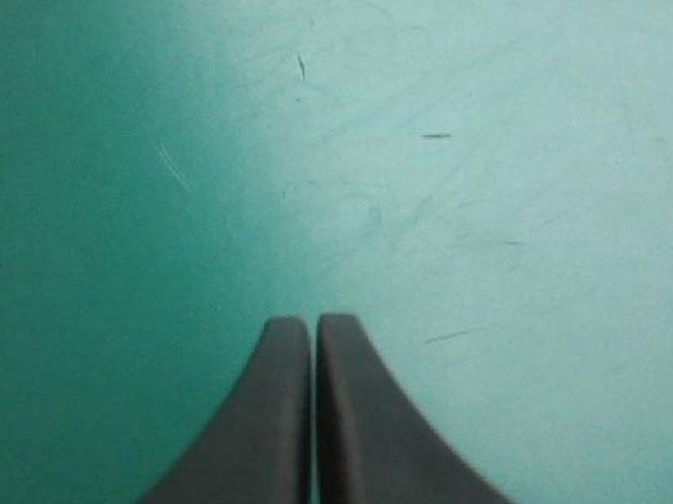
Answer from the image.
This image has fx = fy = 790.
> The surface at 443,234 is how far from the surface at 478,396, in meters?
0.049
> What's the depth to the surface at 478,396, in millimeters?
238
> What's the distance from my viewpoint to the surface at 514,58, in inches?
10.2
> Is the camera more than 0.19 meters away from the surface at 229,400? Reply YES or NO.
NO
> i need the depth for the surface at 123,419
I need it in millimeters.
241
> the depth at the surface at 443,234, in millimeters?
248
